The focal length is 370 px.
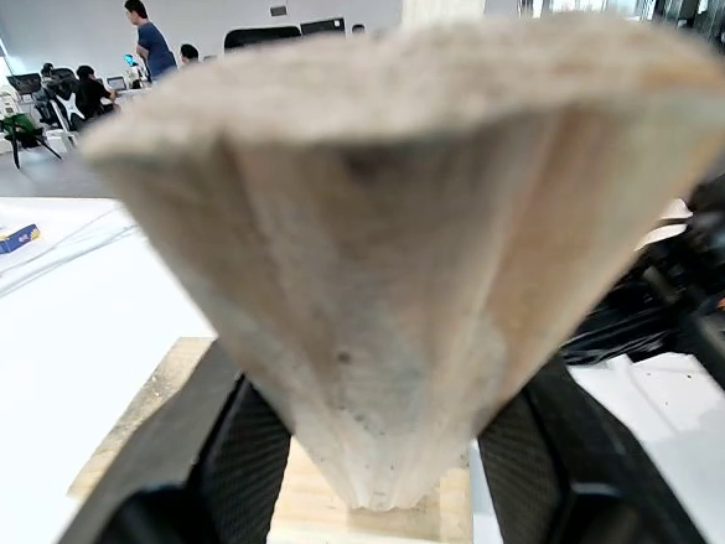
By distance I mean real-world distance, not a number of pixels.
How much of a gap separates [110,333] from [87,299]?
8.0 centimetres

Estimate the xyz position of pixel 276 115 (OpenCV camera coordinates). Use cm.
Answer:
(-0.8, -1.5, 3.7)

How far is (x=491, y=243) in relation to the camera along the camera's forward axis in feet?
0.14

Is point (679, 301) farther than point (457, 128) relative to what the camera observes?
Yes

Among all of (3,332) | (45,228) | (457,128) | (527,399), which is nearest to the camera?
(457,128)

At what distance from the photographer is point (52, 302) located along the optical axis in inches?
15.50

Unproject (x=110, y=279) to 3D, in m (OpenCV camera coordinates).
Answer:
(-0.276, 0.009, 0.426)

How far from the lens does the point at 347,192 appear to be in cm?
3.8

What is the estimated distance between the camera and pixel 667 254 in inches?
6.10

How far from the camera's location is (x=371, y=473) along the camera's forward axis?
0.09 meters

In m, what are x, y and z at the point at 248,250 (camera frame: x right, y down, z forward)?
(-0.013, -0.002, 0.045)

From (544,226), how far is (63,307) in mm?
467

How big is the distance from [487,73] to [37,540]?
0.968ft

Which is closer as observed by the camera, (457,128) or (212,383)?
(457,128)

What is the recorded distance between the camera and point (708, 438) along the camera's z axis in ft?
0.73

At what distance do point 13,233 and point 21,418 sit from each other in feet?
1.27

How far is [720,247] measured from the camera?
139 mm

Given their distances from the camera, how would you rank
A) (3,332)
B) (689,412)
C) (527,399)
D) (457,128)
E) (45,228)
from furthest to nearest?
(45,228)
(3,332)
(689,412)
(527,399)
(457,128)

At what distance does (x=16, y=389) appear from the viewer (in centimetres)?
29.3

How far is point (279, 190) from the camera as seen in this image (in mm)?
39

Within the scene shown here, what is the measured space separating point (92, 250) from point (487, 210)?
0.57 m

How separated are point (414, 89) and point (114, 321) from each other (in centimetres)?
40.4

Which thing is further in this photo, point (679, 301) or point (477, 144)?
point (679, 301)
